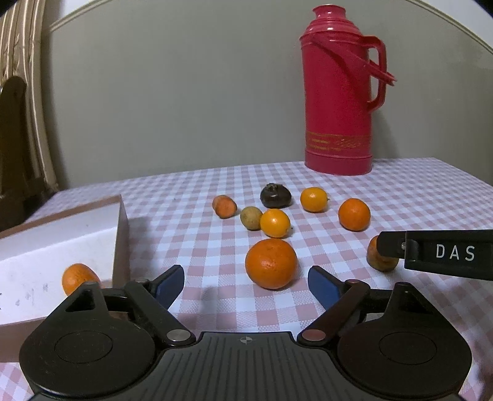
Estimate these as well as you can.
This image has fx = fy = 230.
- Should I tell a person facing the camera to turn to their right from the large orange at (271,262) to find the round orange fruit at (355,215)?
= no
- An arm moving in from the image's left side grabs the first object it reaches horizontally. Which is it, the large orange at (271,262) or the round orange fruit at (355,215)?
= the large orange
